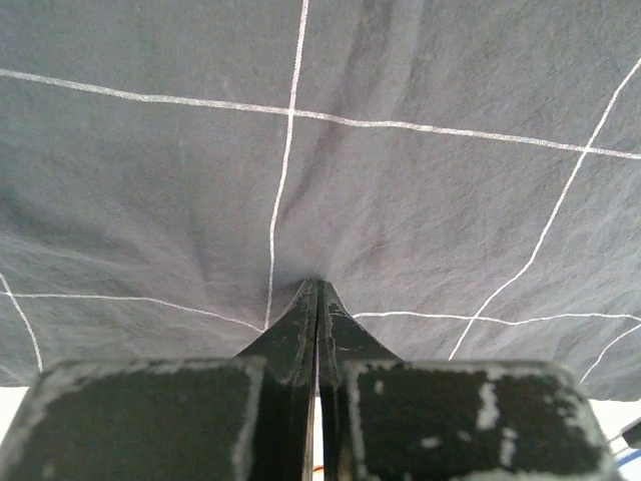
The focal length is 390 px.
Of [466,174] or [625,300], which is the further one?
[625,300]

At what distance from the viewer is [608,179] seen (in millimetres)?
137

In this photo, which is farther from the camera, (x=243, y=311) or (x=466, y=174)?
(x=243, y=311)

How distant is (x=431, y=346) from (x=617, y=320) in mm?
100

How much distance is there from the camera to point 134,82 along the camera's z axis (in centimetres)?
10.1

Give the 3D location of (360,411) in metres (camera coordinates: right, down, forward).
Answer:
(0.003, 0.014, 0.032)

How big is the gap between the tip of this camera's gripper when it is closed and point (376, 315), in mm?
36

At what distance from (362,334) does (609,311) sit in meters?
0.167

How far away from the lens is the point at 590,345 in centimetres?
21.2

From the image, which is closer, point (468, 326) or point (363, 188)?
point (363, 188)

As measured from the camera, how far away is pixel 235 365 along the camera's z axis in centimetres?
3.4

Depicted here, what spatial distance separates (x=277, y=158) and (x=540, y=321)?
0.503 feet

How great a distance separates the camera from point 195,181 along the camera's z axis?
0.120m

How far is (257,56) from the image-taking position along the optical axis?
99mm

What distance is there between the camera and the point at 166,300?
15.6 cm

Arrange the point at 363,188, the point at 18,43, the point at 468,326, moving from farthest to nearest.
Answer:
the point at 468,326, the point at 363,188, the point at 18,43

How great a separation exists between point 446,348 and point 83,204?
168 millimetres

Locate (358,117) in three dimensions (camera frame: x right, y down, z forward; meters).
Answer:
(0.010, -0.036, 0.112)

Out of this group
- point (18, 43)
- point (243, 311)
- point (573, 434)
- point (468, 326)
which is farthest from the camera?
point (468, 326)

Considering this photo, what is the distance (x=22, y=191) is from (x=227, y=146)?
66 millimetres

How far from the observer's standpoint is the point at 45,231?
129mm

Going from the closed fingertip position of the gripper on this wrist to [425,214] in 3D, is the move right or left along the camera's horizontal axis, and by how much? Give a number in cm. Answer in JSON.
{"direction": "right", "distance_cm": 3.8}

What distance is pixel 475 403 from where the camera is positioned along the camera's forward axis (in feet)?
0.105

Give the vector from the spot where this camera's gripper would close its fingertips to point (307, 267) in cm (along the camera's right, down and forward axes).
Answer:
(-0.4, -0.9, -0.4)

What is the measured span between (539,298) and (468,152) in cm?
8.9

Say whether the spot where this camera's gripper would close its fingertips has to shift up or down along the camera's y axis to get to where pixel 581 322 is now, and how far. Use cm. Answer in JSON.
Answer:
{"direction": "down", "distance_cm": 2.3}

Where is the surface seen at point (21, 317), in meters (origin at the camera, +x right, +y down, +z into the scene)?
(-0.122, 0.031, 0.156)
